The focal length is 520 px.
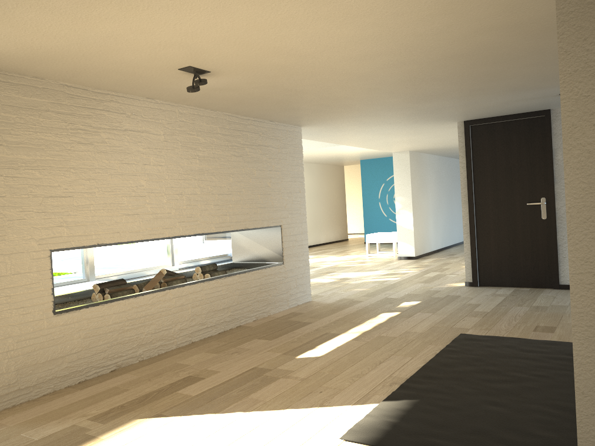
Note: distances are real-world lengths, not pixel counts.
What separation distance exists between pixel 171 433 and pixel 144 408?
16.4 inches

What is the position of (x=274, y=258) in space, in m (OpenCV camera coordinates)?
(-0.24, 0.37, 5.49)

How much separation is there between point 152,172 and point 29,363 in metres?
1.57

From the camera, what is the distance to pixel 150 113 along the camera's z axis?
397 cm

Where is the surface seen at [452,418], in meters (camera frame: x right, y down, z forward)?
(0.73, 0.93, 2.48)

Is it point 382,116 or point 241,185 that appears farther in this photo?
point 382,116

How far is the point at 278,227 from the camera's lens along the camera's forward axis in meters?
5.44

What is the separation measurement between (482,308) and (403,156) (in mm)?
4839

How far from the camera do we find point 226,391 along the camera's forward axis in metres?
3.08

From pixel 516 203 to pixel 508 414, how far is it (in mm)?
3864

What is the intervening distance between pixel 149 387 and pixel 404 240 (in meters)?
6.86

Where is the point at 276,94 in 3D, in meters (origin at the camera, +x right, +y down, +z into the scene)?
(-0.17, -1.01, 4.10)

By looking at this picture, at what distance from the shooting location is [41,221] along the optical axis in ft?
10.5

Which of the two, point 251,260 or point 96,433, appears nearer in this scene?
point 96,433

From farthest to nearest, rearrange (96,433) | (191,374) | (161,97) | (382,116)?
(382,116) → (161,97) → (191,374) → (96,433)

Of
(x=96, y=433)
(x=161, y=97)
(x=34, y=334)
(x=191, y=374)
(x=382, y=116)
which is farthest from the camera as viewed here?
(x=382, y=116)

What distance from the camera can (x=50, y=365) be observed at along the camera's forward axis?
3236mm

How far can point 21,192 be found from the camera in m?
3.11

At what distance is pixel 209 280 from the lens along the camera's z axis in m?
4.48

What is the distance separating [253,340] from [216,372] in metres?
0.80

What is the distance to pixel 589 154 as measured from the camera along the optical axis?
3.91ft

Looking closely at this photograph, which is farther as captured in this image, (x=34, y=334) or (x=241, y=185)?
(x=241, y=185)

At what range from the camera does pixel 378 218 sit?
13.4 metres
